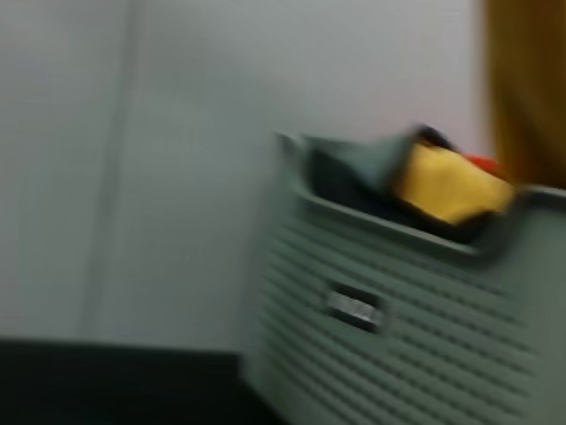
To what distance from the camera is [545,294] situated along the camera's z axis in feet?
1.39

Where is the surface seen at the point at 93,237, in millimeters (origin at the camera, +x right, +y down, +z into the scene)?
(-141, 19, 665)

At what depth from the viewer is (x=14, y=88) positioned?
620 millimetres

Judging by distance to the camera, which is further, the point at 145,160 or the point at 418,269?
the point at 145,160

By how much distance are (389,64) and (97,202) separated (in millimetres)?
258

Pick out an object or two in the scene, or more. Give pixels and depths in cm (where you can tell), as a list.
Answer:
- box (448, 400): 45.7 cm
- yellow towel (551, 43)

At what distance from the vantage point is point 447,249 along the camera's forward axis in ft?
1.53

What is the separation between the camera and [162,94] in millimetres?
664

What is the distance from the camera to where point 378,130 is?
74.2cm

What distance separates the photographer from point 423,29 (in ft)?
2.43

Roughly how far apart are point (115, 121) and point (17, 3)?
4.14 inches

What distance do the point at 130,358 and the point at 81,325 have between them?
0.04 metres

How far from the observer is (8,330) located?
0.65m

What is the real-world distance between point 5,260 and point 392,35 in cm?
34.7

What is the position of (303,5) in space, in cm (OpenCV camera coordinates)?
(1.5, -15.8, 69.6)

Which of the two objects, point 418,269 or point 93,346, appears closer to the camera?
point 418,269

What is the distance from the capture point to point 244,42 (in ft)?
2.24

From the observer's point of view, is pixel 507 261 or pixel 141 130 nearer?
pixel 507 261
